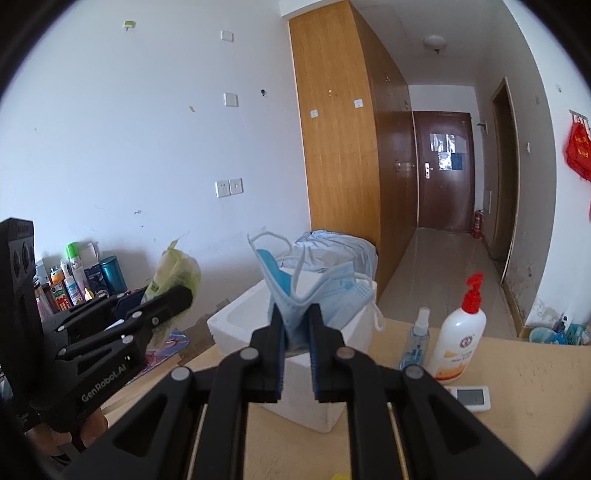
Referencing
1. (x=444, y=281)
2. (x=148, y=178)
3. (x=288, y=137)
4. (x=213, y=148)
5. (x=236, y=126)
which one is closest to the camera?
(x=148, y=178)

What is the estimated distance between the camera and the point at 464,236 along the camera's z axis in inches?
115.90

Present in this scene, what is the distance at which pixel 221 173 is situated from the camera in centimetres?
110.8

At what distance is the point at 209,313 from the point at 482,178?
4.058 m

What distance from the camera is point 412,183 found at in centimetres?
275.0

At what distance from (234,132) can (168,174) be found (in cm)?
46.4

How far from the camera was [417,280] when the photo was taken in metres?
1.967

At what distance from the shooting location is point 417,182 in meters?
3.306

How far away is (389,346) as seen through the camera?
1.263ft

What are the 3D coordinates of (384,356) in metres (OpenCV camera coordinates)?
(0.163, 0.195, 0.363)

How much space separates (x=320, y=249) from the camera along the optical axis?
1563 mm

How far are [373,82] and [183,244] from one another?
1646 mm

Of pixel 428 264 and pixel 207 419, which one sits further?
pixel 428 264

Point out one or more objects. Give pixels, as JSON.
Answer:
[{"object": "mask", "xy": [314, 295]}, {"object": "table", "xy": [536, 369]}]

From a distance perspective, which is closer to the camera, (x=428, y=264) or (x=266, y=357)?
(x=266, y=357)

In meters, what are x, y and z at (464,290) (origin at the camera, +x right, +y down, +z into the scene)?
(1.572, 0.368, 1.663)

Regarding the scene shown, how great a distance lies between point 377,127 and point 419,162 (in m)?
2.453

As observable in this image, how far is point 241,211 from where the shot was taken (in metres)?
1.263
